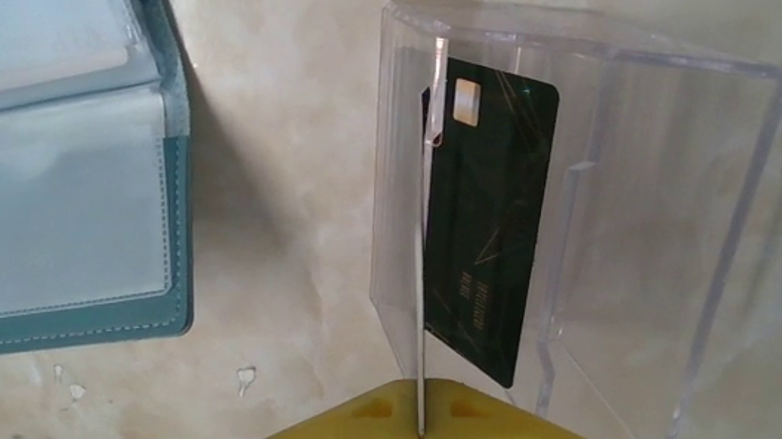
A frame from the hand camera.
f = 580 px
Q1. Which of the dark card located at x=494, y=154 or the blue wallet would a right-to-left scan of the image pass over second?
A1. the blue wallet

Q2. In the image, which direction should the blue wallet be nudged to increase its distance from the dark card located at x=494, y=154, right or left?
A2. left

